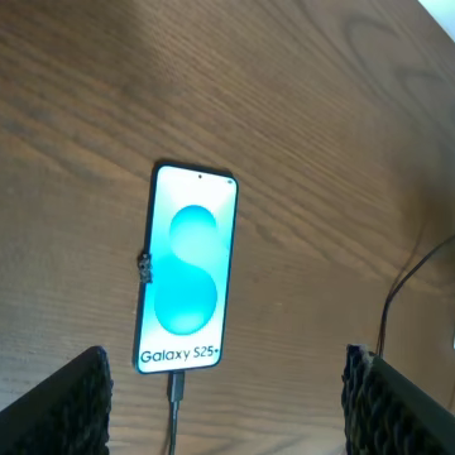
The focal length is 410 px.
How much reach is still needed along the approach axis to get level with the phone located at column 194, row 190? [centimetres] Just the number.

22.9

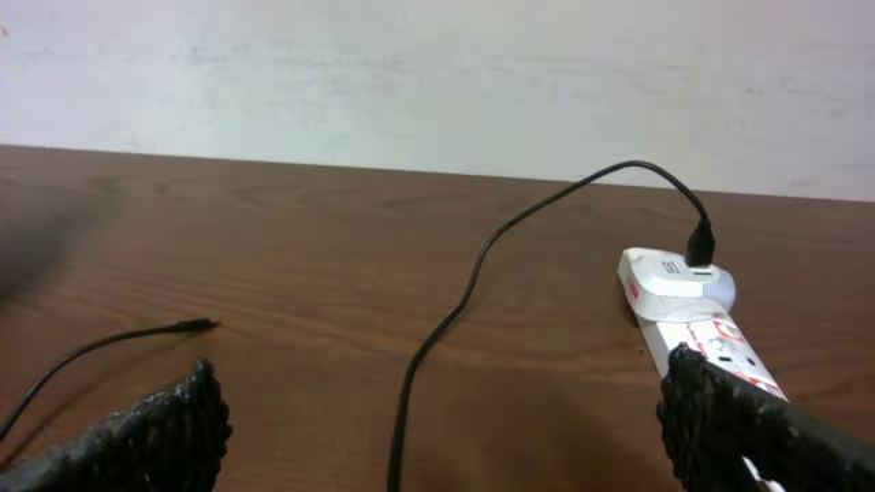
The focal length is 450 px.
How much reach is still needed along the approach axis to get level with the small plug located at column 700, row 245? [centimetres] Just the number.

22.7

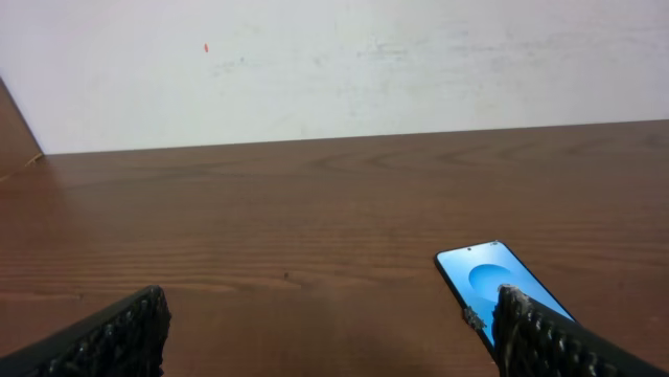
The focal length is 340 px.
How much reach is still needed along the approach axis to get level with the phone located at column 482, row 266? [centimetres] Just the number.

18.0

